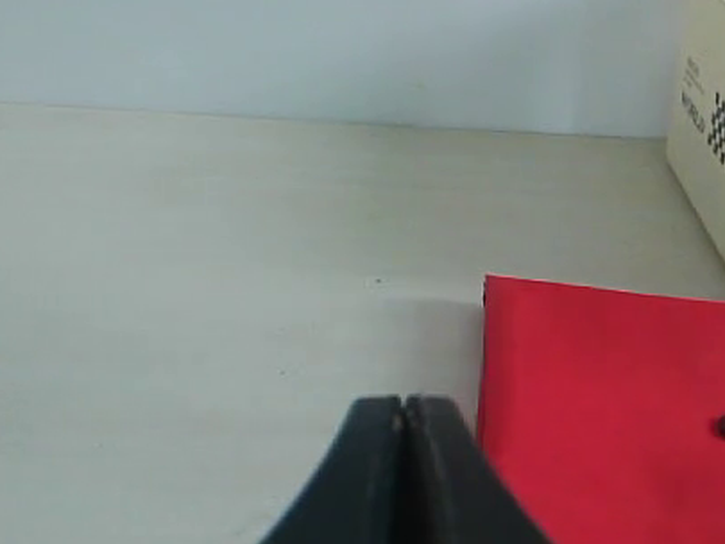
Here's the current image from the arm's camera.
Find which of pixel column 591, row 351 and pixel column 267, row 58 lies farther from the camera. Tell me briefly. I think pixel column 267, row 58.
Find which of pixel column 707, row 496 and pixel column 677, row 373 lies farther from the camera. Tell me briefly. I think pixel column 677, row 373.
Find which of pixel column 545, row 287 and pixel column 650, row 97 lies farther from the camera. Tell me briefly. I think pixel column 650, row 97.
Next, the distance between pixel column 591, row 351 and pixel column 699, row 457. A rough figure will do. Tell me briefly. Around 73 mm, point to point.
Camera distance of pixel column 699, row 457? A rough figure will do. Tell me briefly. Roughly 377 mm.
